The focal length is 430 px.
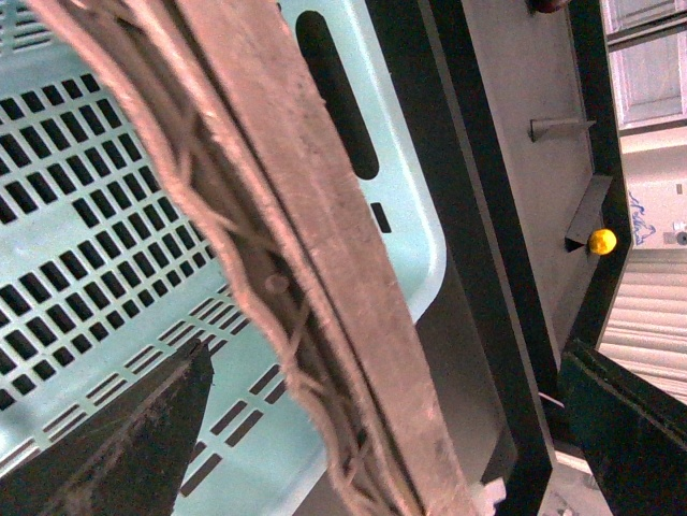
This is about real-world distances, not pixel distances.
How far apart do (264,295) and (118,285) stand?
0.301m

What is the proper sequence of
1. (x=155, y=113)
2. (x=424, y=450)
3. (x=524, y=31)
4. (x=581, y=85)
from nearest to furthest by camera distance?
(x=155, y=113) → (x=424, y=450) → (x=524, y=31) → (x=581, y=85)

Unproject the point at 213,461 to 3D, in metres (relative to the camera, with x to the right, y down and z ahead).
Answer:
(-0.068, 0.104, 0.222)

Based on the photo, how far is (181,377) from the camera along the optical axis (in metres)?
0.085

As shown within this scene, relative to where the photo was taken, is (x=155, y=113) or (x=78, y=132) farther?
(x=78, y=132)

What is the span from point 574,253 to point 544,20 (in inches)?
22.91

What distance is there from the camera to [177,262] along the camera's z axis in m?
0.362

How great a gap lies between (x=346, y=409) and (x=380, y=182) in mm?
237

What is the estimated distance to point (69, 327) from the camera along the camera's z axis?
0.304 m

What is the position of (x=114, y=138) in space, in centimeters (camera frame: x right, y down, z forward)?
(-17.5, -9.5, 32.5)

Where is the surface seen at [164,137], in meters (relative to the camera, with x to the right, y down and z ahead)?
(-0.028, -0.019, 0.066)

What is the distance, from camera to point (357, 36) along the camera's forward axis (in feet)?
0.842

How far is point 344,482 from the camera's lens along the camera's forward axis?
3.39 inches

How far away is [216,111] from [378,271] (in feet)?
0.136

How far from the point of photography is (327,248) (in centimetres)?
7.8

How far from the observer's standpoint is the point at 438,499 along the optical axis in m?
0.097

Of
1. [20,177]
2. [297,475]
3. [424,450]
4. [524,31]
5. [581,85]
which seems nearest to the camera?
[424,450]

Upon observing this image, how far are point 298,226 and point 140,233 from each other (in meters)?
0.307

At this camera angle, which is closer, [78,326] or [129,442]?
[129,442]

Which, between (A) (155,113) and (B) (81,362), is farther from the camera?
(B) (81,362)

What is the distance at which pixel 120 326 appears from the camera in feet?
1.080

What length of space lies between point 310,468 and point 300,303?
159mm

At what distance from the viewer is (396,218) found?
12.31 inches
